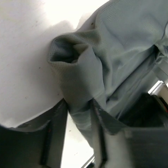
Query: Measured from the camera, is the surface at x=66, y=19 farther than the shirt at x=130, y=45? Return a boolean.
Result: False
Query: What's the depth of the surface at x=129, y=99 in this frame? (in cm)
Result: 24.8 centimeters.
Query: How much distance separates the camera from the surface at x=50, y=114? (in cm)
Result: 9.5 centimeters.
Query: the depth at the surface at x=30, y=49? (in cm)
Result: 10.0 centimeters.
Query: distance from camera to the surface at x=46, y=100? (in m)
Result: 0.137 meters.
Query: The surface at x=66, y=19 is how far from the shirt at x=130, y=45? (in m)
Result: 0.092 meters.
